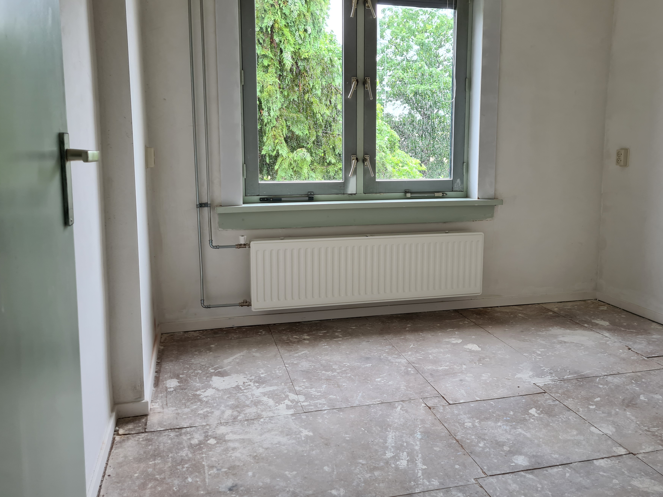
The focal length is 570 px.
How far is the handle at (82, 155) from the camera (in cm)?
105.7
